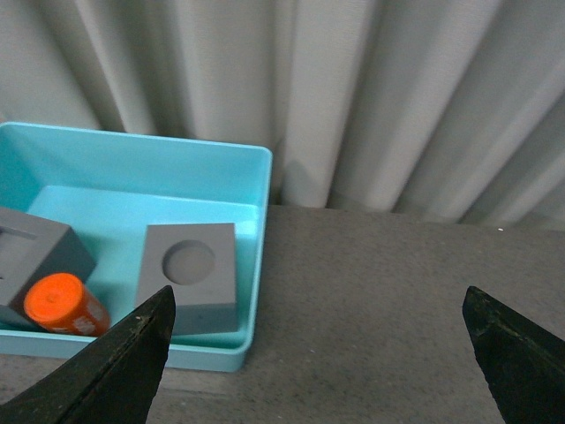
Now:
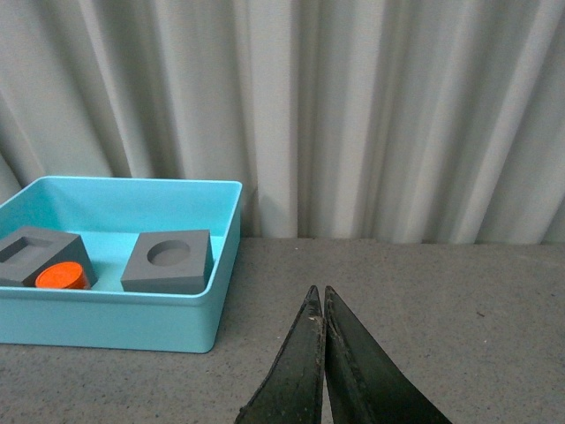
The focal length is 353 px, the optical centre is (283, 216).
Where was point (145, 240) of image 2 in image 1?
[155, 238]
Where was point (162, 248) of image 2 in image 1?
[178, 248]
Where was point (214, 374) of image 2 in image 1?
[246, 400]
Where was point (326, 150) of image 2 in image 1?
[380, 113]
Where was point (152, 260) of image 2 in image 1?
[167, 268]
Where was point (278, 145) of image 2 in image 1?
[325, 109]
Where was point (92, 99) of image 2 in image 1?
[59, 19]
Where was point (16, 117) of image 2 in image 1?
out of view
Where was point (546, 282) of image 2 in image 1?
out of view
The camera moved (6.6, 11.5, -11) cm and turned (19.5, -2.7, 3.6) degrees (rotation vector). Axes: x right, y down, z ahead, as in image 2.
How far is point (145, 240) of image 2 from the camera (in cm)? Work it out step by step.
In image 1: (155, 238)
Lens distortion: small
Without the rotation = (155, 238) rotated by (-19.5, 2.7, -3.6) degrees = (169, 373)
Disparity in y = 373 - 240 = 133 px
Pixels from centre = 373 - 216 = 157 px
Depth = (focal length * move down - pixels from centre * move ahead) / disparity = (353 * 11.5 - 157 * (-11)) / 133 = (4059.5 - (-1727)) / 133 = 5786.5 / 133 = 43.5 cm
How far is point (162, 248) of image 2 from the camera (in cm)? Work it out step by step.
In image 1: (178, 248)
Lens distortion: small
Without the rotation = (178, 248) rotated by (-19.5, 2.7, -3.6) degrees = (193, 384)
Disparity in y = 384 - 248 = 136 px
Pixels from centre = 384 - 216 = 168 px
Depth = (focal length * move down - pixels from centre * move ahead) / disparity = (353 * 11.5 - 168 * (-11)) / 136 = (4059.5 - (-1848)) / 136 = 5907.5 / 136 = 43.4 cm
